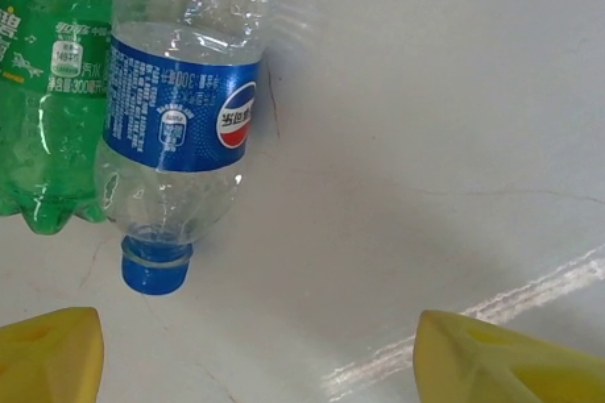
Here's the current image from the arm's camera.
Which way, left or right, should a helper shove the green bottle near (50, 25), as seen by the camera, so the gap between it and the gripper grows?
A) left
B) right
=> A
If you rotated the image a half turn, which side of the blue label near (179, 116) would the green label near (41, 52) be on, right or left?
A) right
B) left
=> A
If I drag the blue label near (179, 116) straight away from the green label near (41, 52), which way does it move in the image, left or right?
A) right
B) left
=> A
